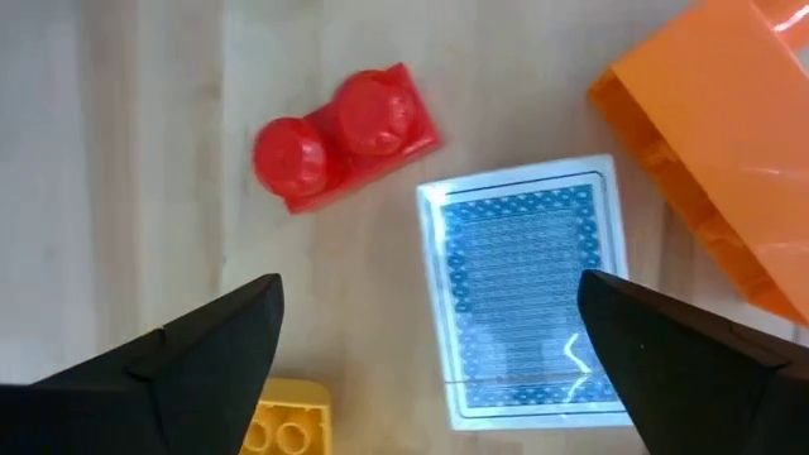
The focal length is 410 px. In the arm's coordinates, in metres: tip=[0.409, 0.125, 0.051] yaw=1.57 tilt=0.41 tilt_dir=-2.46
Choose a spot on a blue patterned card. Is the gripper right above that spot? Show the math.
Blue patterned card: pixel (531, 297)
Where the gripper would land: (461, 275)
Error right in the image ≈ 0.024 m
Error up in the image ≈ -0.007 m
Image right, in the arm's axes = (cos(yaw), sin(yaw)) = (cos(1.57), sin(1.57)) = (0.001, 1.000)
Image up, in the arm's axes = (-sin(yaw), cos(yaw)) = (-1.000, 0.001)
Move = error right × image right + error up × image up = 0.024 × (0.001, 1.000) + (-0.007) × (-1.000, 0.001) = (0.007, 0.024) m
Goal = tip + move = (0.409, 0.125) + (0.007, 0.024) = (0.416, 0.149) m
Distance to move = √(0.007² + 0.024²) = 0.025 m
Lined up (within 0.02 m)? 0.025 ≥ 0.02, so no
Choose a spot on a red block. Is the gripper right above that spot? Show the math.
Red block: pixel (344, 133)
Where the gripper would land: (461, 275)
Error right in the image ≈ -0.034 m
Error up in the image ≈ 0.047 m
Image right, in the arm's axes = (cos(yaw), sin(yaw)) = (cos(1.57), sin(1.57)) = (0.001, 1.000)
Image up, in the arm's axes = (-sin(yaw), cos(yaw)) = (-1.000, 0.001)
Move = error right × image right + error up × image up = -0.034 × (0.001, 1.000) + 0.047 × (-1.000, 0.001) = (-0.047, -0.034) m
Goal = tip + move = (0.409, 0.125) + (-0.047, -0.034) = (0.362, 0.091) m
Distance to move = √((-0.047)² + (-0.034)²) = 0.058 m
Lined up (within 0.02 m)? 0.058 ≥ 0.02, so no
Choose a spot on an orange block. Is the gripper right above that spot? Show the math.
Orange block: pixel (721, 151)
Where the gripper would land: (461, 275)
Error right in the image ≈ 0.073 m
Error up in the image ≈ 0.040 m
Image right, in the arm's axes = (cos(yaw), sin(yaw)) = (cos(1.57), sin(1.57)) = (0.001, 1.000)
Image up, in the arm's axes = (-sin(yaw), cos(yaw)) = (-1.000, 0.001)
Move = error right × image right + error up × image up = 0.073 × (0.001, 1.000) + 0.040 × (-1.000, 0.001) = (-0.040, 0.073) m
Goal = tip + move = (0.409, 0.125) + (-0.040, 0.073) = (0.369, 0.198) m
Distance to move = √((-0.040)² + 0.073²) = 0.083 m
Lined up (within 0.02 m)? 0.083 ≥ 0.02, so no
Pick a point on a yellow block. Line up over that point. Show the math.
Yellow block: pixel (285, 429)
Where the gripper would land: (461, 275)
Error right in the image ≈ -0.067 m
Error up in the image ≈ -0.063 m
Image right, in the arm's axes = (cos(yaw), sin(yaw)) = (cos(1.57), sin(1.57)) = (0.001, 1.000)
Image up, in the arm's axes = (-sin(yaw), cos(yaw)) = (-1.000, 0.001)
Move = error right × image right + error up × image up = -0.067 × (0.001, 1.000) + (-0.063) × (-1.000, 0.001) = (0.063, -0.067) m
Goal = tip + move = (0.409, 0.125) + (0.063, -0.067) = (0.472, 0.058) m
Distance to move = √(0.063² + (-0.067)²) = 0.092 m
Lined up before moving (within 0.02 m)? 0.092 ≥ 0.02, so no
